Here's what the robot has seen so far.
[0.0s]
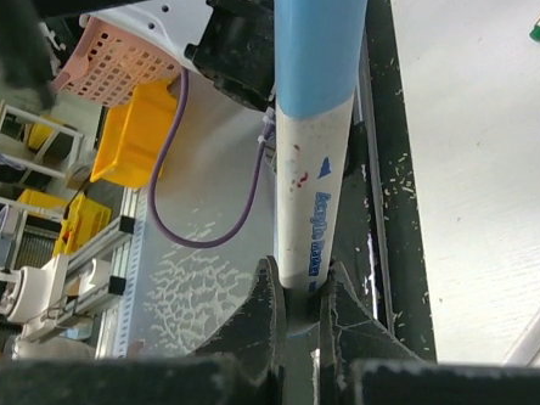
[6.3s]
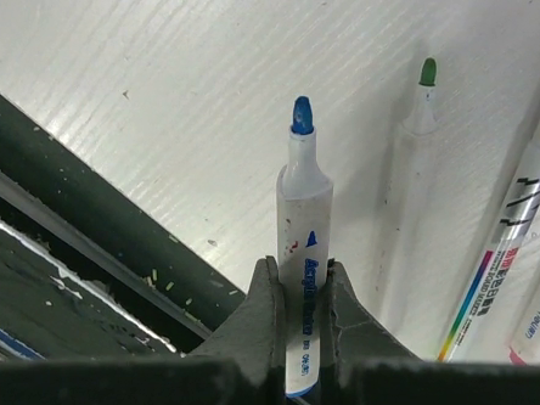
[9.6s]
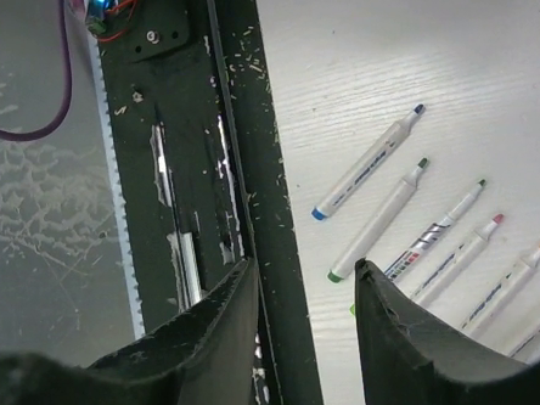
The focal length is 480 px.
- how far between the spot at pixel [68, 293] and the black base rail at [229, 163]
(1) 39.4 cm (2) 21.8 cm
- (2) 21.8 cm
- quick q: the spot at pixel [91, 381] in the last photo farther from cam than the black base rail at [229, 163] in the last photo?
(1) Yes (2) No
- (2) No
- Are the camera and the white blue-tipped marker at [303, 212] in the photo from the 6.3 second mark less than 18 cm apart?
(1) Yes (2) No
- (1) Yes
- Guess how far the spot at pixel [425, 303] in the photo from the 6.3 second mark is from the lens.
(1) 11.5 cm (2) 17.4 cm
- (2) 17.4 cm
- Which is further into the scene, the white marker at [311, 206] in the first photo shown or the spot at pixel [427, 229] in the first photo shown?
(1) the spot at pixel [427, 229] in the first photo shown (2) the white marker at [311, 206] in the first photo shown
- (1) the spot at pixel [427, 229] in the first photo shown
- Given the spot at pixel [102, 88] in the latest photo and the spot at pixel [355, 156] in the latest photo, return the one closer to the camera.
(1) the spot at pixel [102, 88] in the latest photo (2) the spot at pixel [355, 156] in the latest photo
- (2) the spot at pixel [355, 156] in the latest photo
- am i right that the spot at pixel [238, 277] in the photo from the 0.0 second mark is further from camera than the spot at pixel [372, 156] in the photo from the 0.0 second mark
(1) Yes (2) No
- (1) Yes
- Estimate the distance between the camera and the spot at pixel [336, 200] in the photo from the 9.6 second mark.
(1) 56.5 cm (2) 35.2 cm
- (2) 35.2 cm
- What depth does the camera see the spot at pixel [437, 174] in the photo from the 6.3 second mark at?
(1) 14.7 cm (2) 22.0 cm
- (1) 14.7 cm
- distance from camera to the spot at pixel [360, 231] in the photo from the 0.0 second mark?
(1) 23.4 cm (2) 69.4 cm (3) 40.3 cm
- (3) 40.3 cm
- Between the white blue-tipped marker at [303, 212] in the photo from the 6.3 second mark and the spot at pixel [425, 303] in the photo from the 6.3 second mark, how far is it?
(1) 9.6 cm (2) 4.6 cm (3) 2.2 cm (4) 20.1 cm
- (1) 9.6 cm
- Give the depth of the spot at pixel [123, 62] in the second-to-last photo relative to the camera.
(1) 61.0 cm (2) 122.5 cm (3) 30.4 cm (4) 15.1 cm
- (4) 15.1 cm
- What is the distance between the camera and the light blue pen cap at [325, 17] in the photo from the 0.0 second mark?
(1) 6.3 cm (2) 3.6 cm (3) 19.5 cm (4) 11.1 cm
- (1) 6.3 cm
